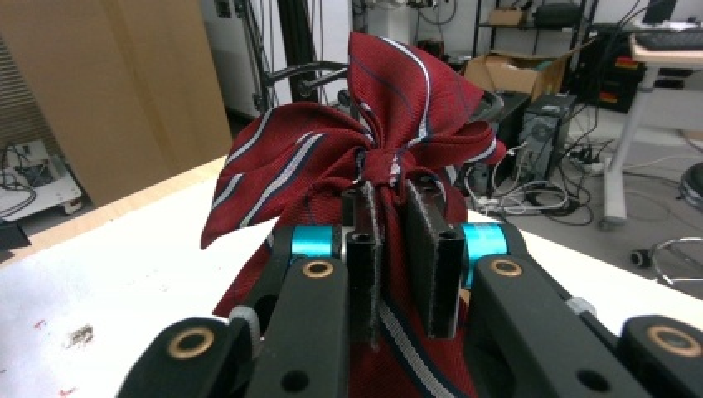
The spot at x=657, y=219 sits 4.6 feet from the camera.
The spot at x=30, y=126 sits 6.3 feet from the camera.
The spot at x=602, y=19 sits 7.9 feet from the camera.
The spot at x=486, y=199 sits 5.1 feet from the camera.
